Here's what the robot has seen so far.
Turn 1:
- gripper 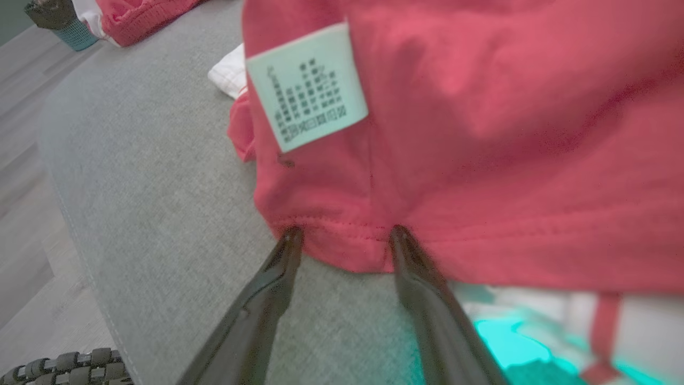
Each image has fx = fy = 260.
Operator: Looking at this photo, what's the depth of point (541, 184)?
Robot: 77 mm
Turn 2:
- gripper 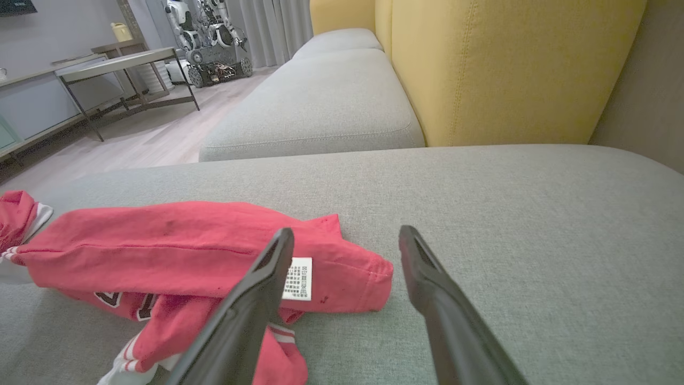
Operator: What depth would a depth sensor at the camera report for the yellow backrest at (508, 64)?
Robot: 433 mm
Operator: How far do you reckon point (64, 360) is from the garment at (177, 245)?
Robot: 158 mm
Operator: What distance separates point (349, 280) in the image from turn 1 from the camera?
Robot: 101 mm
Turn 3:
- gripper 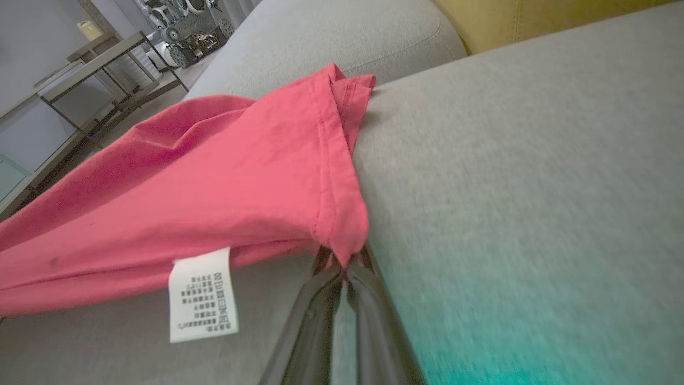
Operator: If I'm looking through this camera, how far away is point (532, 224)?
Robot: 102 mm
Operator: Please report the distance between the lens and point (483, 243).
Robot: 104 mm
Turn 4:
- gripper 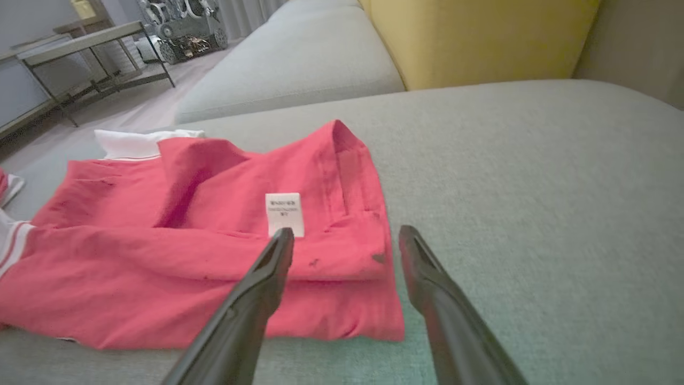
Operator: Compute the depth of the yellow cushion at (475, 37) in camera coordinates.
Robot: 452 mm
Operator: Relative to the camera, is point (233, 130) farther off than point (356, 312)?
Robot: Yes
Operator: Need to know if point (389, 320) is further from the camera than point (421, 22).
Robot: No
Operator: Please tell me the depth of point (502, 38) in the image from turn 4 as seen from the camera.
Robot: 449 mm
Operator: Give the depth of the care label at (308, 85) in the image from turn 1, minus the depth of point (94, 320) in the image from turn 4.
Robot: -100 mm
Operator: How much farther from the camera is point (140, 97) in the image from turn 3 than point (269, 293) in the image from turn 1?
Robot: 2334 mm
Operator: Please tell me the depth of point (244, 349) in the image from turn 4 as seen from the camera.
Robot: 65 mm
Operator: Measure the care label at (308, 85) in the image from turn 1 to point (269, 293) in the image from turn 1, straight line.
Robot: 62 mm
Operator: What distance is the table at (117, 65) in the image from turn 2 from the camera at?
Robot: 1639 mm
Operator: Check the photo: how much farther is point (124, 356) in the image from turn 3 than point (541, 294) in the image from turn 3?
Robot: 45 mm
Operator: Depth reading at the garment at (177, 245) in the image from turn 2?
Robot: 173 mm
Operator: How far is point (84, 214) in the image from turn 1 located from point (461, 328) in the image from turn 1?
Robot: 248 mm
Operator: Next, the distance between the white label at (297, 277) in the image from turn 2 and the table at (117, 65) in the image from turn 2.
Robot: 2286 mm
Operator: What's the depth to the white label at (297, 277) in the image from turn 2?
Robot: 170 mm
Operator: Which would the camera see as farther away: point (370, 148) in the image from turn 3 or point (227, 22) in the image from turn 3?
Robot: Point (227, 22) in the image from turn 3
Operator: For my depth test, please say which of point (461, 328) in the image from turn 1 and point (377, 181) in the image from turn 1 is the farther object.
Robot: Point (377, 181) in the image from turn 1
